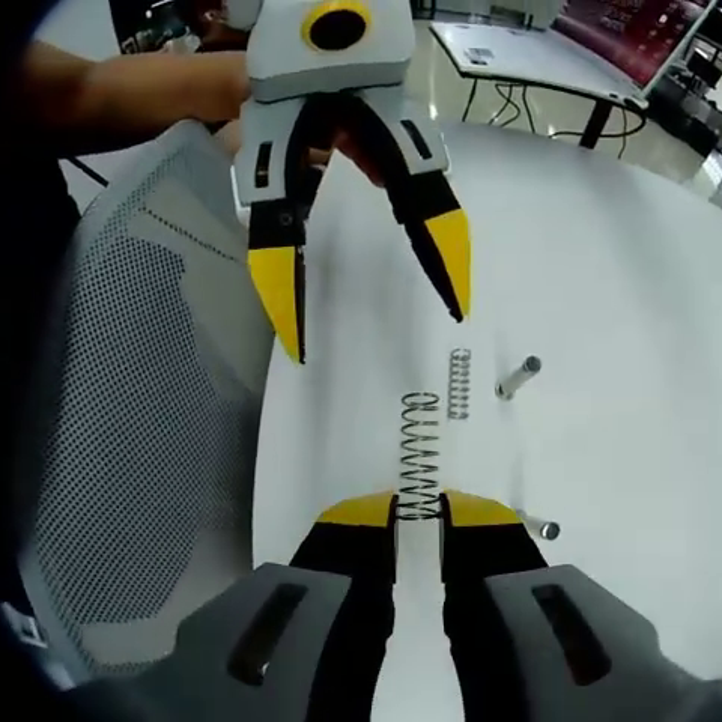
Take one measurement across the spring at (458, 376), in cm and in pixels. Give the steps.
True size ≈ 5.5 cm
Endpoints: (457, 419), (460, 350)
Apparent size = √((460 - 457)² + (419 - 350)²) = 69 px
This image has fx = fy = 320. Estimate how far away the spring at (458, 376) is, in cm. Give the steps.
Depth = focal length · true size / apparent size = 320 · 5.5 / 69 = 25.5 cm
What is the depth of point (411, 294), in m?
0.271
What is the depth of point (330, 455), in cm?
21.8
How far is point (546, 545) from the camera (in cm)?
19.2
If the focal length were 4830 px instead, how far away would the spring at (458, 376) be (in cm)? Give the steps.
Depth = focal length · true size / apparent size = 4830 · 5.5 / 69 = 385.0 cm
